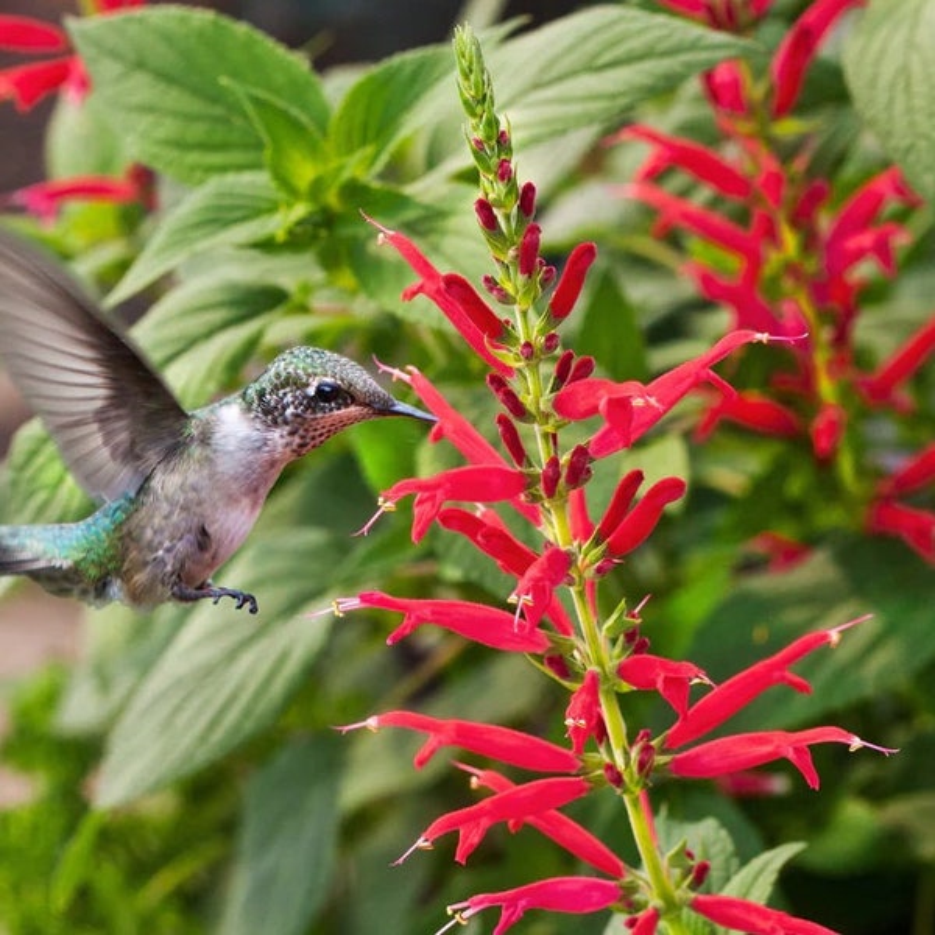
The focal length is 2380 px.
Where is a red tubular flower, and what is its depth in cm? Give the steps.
Pixel: (476, 742)
Opposite edges: (345, 726), (578, 761)
Size in pixels = √((578 − 345)² + (761 − 726)²) = 236 px
True size ≈ 3.6 cm
Depth = focal length × true size ÷ size in pixels = 2380 × 3.6 ÷ 236 = 36.3 cm
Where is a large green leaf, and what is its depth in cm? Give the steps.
Pixel: (222, 669)
Opposite edges: (109, 803), (331, 538)
Size in pixels = √((331 − 109)² + (803 − 538)²) = 346 px
True size ≈ 7.7 cm
Depth = focal length × true size ÷ size in pixels = 2380 × 7.7 ÷ 346 = 53.0 cm
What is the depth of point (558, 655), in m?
0.36
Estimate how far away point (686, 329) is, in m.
0.62
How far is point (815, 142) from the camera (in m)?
0.60
